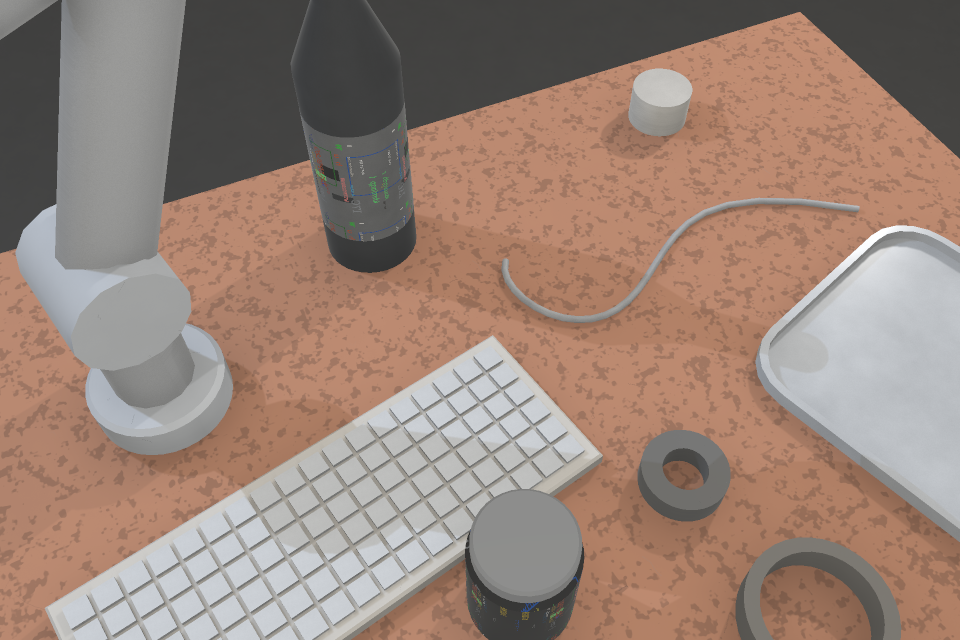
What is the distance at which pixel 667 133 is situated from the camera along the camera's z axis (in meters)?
0.848

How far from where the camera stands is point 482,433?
0.644 m

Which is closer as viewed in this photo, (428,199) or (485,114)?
(428,199)

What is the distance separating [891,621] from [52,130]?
6.219 ft

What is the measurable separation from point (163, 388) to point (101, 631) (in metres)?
0.161

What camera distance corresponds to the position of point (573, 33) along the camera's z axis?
6.958 feet

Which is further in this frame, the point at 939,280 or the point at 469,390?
the point at 939,280

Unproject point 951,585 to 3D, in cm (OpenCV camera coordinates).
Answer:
(31.1, 17.5, 59.5)

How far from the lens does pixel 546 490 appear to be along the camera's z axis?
0.621 m

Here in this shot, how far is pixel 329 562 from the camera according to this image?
59.1 cm

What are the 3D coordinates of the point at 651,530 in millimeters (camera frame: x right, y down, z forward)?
(118, 144, 618)

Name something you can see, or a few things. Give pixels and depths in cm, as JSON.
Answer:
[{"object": "keyboard", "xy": [343, 517], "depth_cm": 60.6}]

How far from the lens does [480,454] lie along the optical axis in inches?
24.96

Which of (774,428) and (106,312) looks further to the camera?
(774,428)

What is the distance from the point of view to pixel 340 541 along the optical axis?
0.596 meters

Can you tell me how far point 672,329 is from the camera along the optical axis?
0.718 meters

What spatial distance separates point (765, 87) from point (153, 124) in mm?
625

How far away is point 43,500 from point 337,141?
326 millimetres
